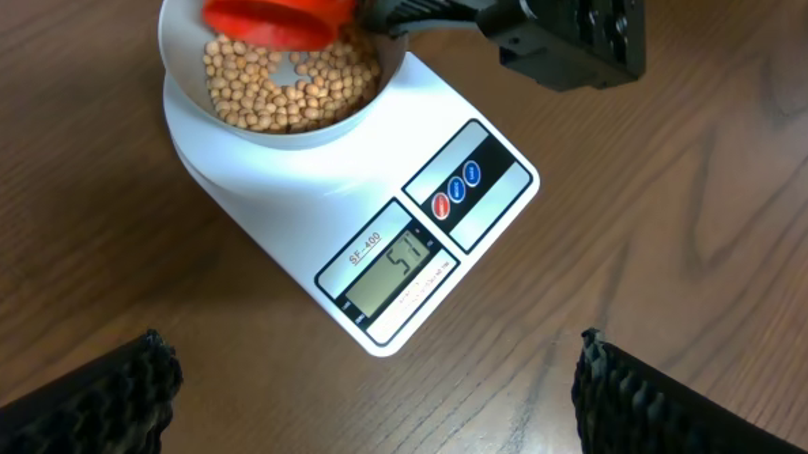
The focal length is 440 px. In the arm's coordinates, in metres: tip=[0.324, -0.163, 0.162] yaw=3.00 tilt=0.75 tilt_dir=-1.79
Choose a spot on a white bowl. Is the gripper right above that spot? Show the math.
White bowl: pixel (184, 33)
Spot straight below the gripper: (358, 352)
Gap right in the image ≈ -0.093 m
Gap up in the image ≈ 0.153 m
Image right, in the arm's axes = (cos(yaw), sin(yaw)) = (cos(3.00), sin(3.00)) = (-0.990, 0.141)
Image up, in the arm's axes = (-sin(yaw), cos(yaw)) = (-0.141, -0.990)
Move = gap right × image right + gap up × image up = -0.093 × (-0.990, 0.141) + 0.153 × (-0.141, -0.990) = (0.070, -0.165) m
Goal = tip + move = (0.324, -0.163) + (0.070, -0.165) = (0.394, -0.328) m
Distance to move = √(0.070² + (-0.165)²) = 0.179 m
Lined up (within 0.02 m)? 0.179 ≥ 0.02, so no
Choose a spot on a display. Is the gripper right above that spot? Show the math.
Display: pixel (401, 258)
Spot straight below the gripper: (358, 352)
Gap right in the image ≈ 0.023 m
Gap up in the image ≈ 0.052 m
Image right, in the arm's axes = (cos(yaw), sin(yaw)) = (cos(3.00), sin(3.00)) = (-0.990, 0.141)
Image up, in the arm's axes = (-sin(yaw), cos(yaw)) = (-0.141, -0.990)
Move = gap right × image right + gap up × image up = 0.023 × (-0.990, 0.141) + 0.052 × (-0.141, -0.990) = (-0.030, -0.048) m
Goal = tip + move = (0.324, -0.163) + (-0.030, -0.048) = (0.294, -0.211) m
Distance to move = √((-0.030)² + (-0.048)²) = 0.057 m
Lined up (within 0.02 m)? 0.057 ≥ 0.02, so no
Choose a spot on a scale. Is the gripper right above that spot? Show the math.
Scale: pixel (378, 210)
Spot straight below the gripper: (358, 352)
Gap right in the image ≈ 0.010 m
Gap up in the image ≈ 0.080 m
Image right, in the arm's axes = (cos(yaw), sin(yaw)) = (cos(3.00), sin(3.00)) = (-0.990, 0.141)
Image up, in the arm's axes = (-sin(yaw), cos(yaw)) = (-0.141, -0.990)
Move = gap right × image right + gap up × image up = 0.010 × (-0.990, 0.141) + 0.080 × (-0.141, -0.990) = (-0.021, -0.078) m
Goal = tip + move = (0.324, -0.163) + (-0.021, -0.078) = (0.303, -0.241) m
Distance to move = √((-0.021)² + (-0.078)²) = 0.081 m
Lined up (within 0.02 m)? 0.081 ≥ 0.02, so no
